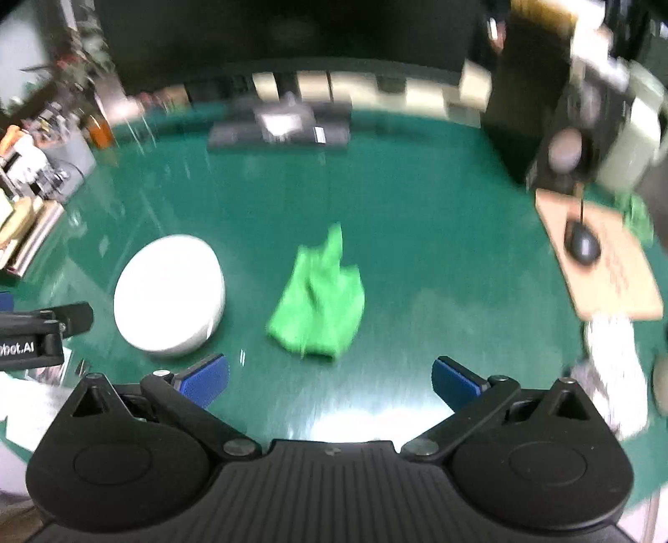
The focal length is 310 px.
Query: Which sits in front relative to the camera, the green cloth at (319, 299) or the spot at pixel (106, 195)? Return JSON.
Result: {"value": "green cloth at (319, 299)"}
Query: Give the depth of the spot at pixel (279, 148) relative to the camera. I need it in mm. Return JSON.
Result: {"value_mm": 413}
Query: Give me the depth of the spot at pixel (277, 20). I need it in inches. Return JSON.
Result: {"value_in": 11}
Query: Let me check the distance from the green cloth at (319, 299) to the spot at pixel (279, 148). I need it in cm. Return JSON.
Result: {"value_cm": 26}
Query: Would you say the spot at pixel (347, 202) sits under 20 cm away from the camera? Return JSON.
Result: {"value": false}
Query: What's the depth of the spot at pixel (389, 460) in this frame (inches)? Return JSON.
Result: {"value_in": 2}
